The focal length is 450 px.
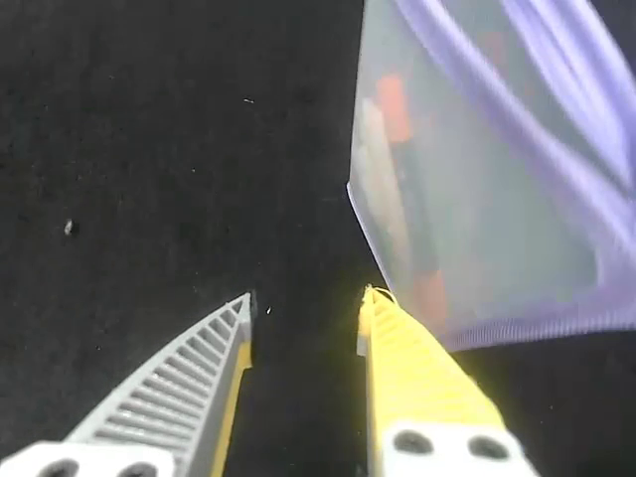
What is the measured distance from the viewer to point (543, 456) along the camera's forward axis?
313 millimetres

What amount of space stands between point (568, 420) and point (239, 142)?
30.2 centimetres

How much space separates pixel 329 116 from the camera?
32.4cm

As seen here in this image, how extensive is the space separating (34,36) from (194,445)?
0.314 m

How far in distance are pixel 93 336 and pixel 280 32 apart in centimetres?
24.0

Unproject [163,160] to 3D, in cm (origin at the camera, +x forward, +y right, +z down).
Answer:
(30.1, -9.5, -4.8)

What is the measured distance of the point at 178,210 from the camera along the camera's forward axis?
29.9 cm

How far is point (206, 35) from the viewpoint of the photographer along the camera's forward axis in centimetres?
31.4

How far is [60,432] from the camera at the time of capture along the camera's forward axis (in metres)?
0.271

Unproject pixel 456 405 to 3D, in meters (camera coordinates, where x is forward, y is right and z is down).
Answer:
(0.087, 0.029, 0.033)

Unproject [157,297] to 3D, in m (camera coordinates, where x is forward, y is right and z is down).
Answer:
(0.291, -0.096, 0.042)

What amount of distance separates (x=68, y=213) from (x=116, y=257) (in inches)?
1.62

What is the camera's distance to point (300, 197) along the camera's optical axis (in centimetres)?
31.5

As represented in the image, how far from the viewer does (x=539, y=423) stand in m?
0.316

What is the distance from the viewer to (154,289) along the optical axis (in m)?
0.291

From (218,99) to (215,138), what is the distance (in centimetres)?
2.7

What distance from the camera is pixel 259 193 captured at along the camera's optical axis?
311 millimetres

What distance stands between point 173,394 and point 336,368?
0.736 ft
